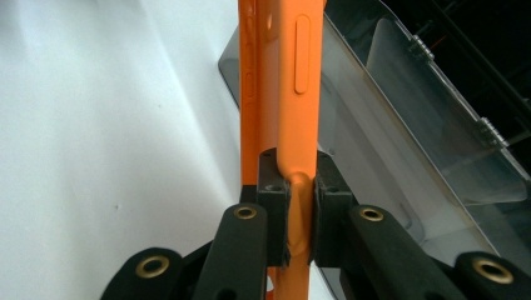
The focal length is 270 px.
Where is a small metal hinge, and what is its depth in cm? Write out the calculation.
Location: (492, 140)
Endpoints: (477, 121), (499, 148)
Size in pixels = sqrt((499 - 477)^2 + (148 - 121)^2) = 35 px
Physical size ≈ 2.9 cm
Depth = focal length * physical size / size in pixels = 270 * 2.9 / 35 = 22.4 cm
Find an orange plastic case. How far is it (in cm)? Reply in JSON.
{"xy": [281, 24], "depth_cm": 6.9}
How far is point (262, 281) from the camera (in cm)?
4.9
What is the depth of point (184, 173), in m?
0.162
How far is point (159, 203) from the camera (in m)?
0.145
